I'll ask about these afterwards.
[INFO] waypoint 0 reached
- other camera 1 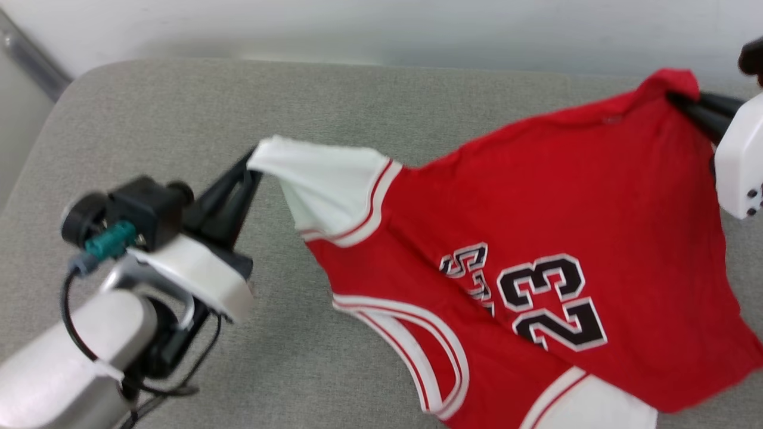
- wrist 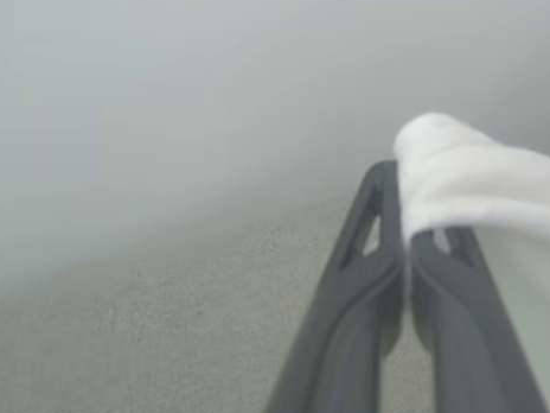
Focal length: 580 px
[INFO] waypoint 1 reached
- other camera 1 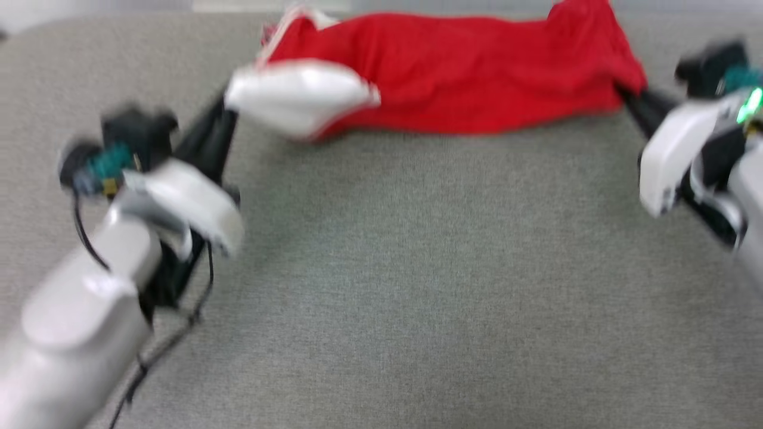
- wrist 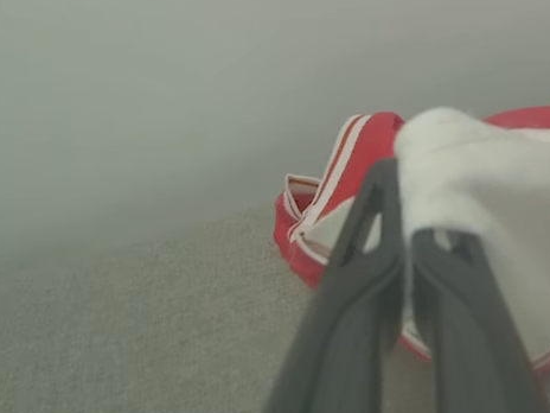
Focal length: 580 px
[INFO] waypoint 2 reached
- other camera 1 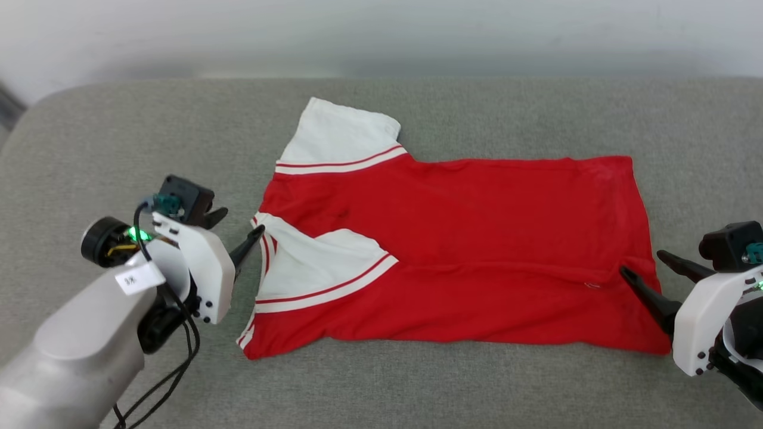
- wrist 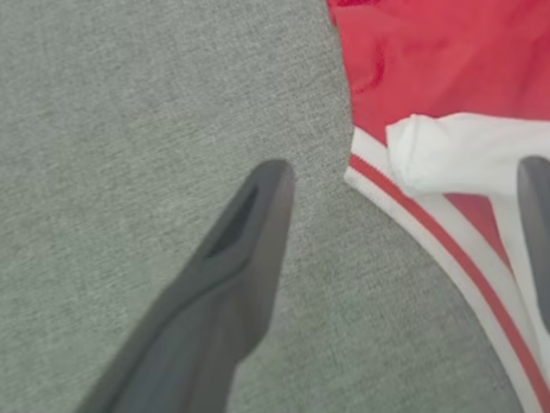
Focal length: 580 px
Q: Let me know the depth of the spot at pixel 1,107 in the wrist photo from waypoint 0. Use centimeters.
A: 59.2
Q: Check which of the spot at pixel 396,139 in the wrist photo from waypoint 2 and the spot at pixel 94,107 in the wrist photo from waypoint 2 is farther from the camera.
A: spot at pixel 94,107 in the wrist photo from waypoint 2
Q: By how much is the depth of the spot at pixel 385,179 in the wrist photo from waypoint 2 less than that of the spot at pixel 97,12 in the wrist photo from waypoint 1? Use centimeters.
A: 28.2
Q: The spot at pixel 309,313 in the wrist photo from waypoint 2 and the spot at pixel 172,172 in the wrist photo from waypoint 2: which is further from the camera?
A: spot at pixel 172,172 in the wrist photo from waypoint 2
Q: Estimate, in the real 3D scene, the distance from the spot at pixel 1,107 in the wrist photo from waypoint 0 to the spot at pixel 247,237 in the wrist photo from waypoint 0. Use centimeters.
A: 28.2
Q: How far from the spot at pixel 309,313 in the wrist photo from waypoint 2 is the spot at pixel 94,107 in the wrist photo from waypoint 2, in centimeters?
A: 11.0
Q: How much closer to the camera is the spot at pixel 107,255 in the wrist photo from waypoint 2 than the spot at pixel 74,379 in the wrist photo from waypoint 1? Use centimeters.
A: 10.3
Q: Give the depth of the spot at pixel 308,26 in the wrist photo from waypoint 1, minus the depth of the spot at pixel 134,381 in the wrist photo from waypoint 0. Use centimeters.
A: 8.6
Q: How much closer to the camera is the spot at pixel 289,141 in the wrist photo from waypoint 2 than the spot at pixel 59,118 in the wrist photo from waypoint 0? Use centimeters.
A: 40.9
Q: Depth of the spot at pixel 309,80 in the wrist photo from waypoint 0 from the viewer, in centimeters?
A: 59.7
